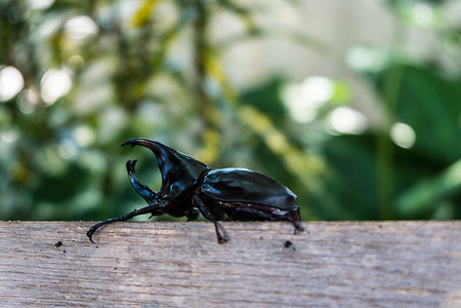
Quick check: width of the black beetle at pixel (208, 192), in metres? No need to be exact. 0.02 m.
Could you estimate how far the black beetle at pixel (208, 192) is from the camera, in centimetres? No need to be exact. 26 cm.
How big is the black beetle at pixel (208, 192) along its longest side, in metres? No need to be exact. 0.05 m.
